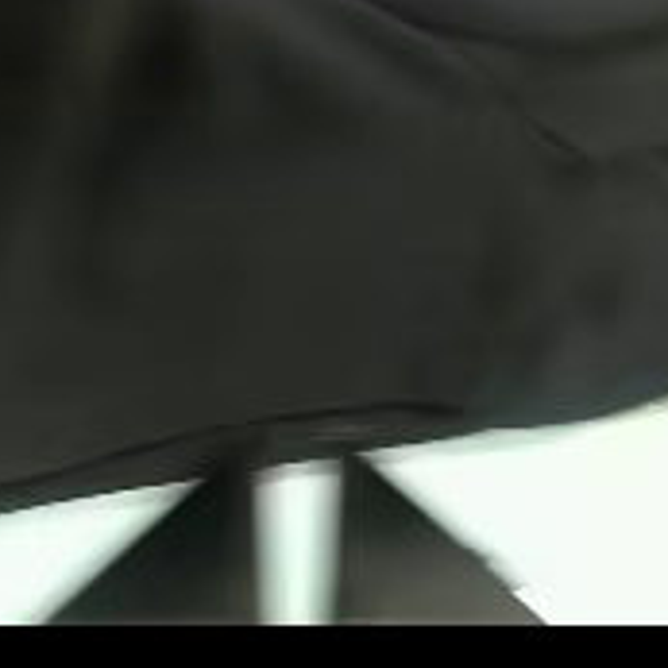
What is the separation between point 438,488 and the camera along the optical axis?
345mm

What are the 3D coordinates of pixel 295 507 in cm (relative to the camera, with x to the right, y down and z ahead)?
(-1.3, 5.8, 31.2)

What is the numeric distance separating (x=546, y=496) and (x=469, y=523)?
1.50 inches

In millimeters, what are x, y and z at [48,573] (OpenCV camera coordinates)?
(-86, 72, 277)

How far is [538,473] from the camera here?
1.208 feet

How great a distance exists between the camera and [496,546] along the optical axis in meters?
0.365

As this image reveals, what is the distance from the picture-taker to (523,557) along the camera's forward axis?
374mm

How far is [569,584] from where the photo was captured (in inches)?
15.35

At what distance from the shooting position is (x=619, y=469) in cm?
39.1

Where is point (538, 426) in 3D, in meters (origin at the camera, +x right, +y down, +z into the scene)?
(0.079, 0.036, 0.362)

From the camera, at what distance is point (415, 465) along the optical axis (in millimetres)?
337

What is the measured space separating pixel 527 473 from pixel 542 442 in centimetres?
1.4

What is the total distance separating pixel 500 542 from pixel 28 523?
183 millimetres

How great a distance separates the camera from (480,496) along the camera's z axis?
0.356 metres

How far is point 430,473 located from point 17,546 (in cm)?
14.7

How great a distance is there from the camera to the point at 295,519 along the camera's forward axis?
313mm
